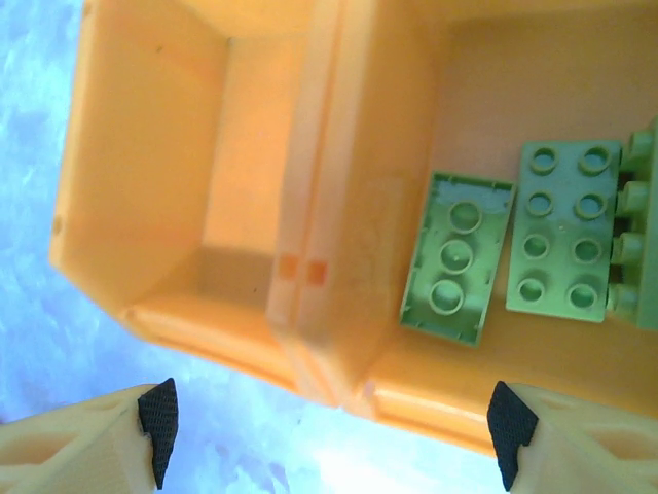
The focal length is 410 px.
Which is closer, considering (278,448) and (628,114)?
(628,114)

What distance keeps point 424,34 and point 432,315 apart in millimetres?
106

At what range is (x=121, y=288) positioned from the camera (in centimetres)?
18.8

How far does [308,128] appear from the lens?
0.114m

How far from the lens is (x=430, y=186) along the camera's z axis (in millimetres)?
163

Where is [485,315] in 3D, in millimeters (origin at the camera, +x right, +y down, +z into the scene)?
(63, 26, 163)

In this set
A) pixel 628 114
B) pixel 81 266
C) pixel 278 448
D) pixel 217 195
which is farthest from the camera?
pixel 217 195

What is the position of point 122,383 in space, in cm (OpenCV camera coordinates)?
(-13.2, 8.5, 25.8)

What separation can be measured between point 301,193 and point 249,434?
0.155 meters

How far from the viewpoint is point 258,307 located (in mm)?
210

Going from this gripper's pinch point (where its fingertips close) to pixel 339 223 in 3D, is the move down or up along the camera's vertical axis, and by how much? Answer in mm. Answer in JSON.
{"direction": "up", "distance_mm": 43}

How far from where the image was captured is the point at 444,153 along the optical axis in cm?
17.2

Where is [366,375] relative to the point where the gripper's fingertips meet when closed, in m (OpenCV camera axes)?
(0.012, 0.008, 0.047)

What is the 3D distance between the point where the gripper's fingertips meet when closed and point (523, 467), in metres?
0.042

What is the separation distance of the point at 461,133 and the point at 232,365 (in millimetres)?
141

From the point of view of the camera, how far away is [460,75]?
0.171m

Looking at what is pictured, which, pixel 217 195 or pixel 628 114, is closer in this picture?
pixel 628 114

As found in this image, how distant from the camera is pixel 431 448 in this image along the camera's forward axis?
17.3 cm

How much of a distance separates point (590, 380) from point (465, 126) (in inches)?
4.30

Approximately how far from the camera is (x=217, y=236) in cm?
22.5

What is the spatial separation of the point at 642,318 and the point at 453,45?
0.127 m

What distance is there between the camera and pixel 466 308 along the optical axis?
0.156 m

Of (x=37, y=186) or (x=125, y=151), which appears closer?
(x=125, y=151)

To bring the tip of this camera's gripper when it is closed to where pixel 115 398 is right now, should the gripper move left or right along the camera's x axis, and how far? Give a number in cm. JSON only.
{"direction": "left", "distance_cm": 4.4}

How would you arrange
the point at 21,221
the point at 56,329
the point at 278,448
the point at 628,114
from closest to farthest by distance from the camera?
the point at 628,114 → the point at 278,448 → the point at 56,329 → the point at 21,221

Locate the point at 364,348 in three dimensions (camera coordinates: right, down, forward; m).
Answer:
(0.012, 0.033, 0.139)
